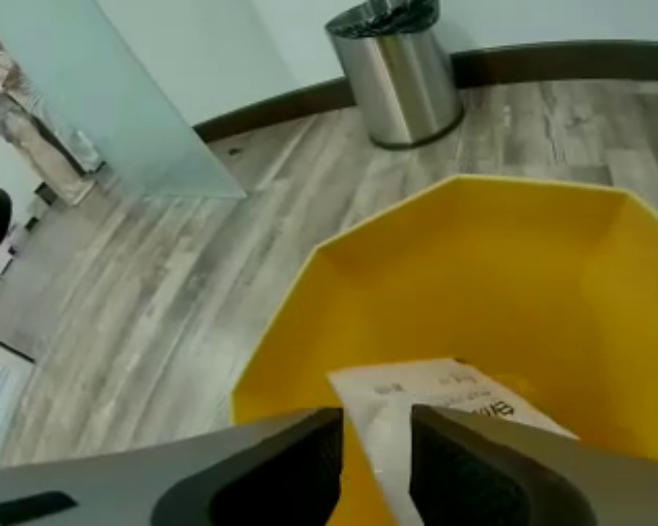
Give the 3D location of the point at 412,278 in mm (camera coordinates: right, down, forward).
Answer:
(53, 10, 193)

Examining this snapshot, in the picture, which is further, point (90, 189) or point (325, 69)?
point (90, 189)

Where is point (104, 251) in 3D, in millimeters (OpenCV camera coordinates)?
(-935, -41, 1191)

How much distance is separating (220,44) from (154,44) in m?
0.328

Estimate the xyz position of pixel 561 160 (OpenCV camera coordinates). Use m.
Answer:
(0.418, -0.188, 0.455)

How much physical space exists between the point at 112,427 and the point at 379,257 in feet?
2.526

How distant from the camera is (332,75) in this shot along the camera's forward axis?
0.856 meters

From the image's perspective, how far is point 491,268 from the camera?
18.0cm

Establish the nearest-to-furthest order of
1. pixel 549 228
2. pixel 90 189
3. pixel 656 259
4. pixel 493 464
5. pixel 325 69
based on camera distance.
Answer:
pixel 493 464
pixel 656 259
pixel 549 228
pixel 325 69
pixel 90 189

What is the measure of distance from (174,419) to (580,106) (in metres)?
1.044

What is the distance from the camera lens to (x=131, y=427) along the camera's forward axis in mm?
580

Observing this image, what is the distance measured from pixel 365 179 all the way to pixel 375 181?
0.030 meters

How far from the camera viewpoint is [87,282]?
43.64 inches

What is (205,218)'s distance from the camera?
2.963 ft

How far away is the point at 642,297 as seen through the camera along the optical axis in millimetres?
109

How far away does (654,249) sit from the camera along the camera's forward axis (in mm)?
94

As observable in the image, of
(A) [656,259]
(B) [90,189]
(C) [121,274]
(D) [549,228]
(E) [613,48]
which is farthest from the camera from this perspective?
(B) [90,189]

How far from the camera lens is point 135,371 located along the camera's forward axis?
0.670m

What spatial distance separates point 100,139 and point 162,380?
102.7cm

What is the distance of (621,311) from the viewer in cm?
12.5

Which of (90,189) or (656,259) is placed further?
(90,189)

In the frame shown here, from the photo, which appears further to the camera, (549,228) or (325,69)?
(325,69)

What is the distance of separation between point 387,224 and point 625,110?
705 mm
